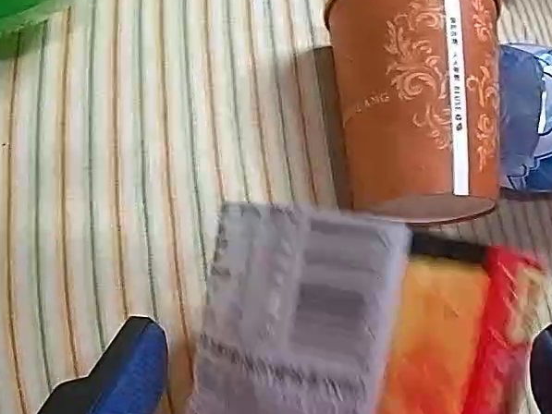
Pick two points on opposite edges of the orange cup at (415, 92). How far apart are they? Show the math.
True size ≈ 5.9 cm
Opposite edges: (337, 93), (501, 92)
Size in the image = √((501 − 337)² + (93 − 92)²) = 164 px
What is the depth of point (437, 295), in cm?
9.6
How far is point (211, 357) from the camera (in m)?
0.10
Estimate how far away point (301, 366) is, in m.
0.09
